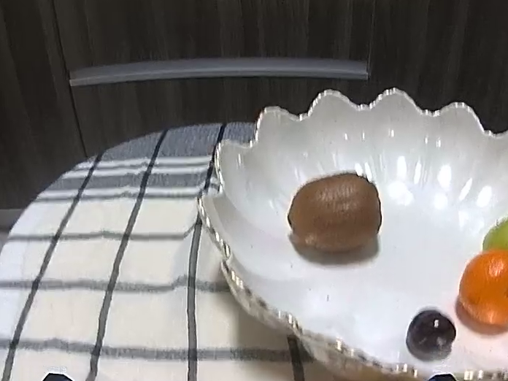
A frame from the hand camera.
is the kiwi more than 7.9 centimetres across Nope.
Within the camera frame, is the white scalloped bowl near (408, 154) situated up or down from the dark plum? up
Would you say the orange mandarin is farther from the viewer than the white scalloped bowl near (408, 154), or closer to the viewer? closer
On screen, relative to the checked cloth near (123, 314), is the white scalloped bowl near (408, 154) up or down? up
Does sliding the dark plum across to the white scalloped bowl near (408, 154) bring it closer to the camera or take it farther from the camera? farther
